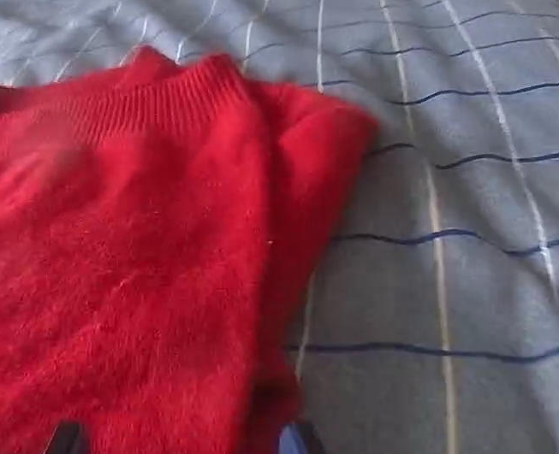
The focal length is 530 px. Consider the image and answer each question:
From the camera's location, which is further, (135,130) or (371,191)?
(135,130)

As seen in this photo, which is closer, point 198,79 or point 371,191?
point 371,191

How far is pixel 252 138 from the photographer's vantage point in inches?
9.05

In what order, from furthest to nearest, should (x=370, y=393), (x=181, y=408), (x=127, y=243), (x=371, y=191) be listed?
1. (x=371, y=191)
2. (x=127, y=243)
3. (x=370, y=393)
4. (x=181, y=408)

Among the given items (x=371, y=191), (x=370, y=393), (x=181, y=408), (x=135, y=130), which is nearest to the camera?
(x=181, y=408)

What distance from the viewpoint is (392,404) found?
14.9 cm

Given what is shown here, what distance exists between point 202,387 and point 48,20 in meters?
0.508

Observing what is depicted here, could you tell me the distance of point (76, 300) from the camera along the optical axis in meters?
0.160

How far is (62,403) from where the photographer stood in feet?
0.442

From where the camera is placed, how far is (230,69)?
28.2 centimetres

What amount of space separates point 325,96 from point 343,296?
0.115 metres

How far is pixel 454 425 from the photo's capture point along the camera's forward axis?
0.142 m

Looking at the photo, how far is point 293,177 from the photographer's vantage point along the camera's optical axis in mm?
208

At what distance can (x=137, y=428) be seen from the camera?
0.127m

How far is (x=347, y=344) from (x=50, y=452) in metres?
0.105

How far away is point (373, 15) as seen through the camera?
14.38 inches

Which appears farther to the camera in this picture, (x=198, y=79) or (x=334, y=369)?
(x=198, y=79)

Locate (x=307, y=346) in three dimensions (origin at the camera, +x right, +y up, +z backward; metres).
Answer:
(0.010, -0.039, -0.170)

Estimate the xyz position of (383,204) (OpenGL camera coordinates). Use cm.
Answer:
(4.3, 1.0, -21.5)

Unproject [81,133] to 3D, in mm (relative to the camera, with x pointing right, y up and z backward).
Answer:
(-105, 53, -269)

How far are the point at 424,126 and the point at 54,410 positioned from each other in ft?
0.677

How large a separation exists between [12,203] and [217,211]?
0.090m

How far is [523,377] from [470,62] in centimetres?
19.9
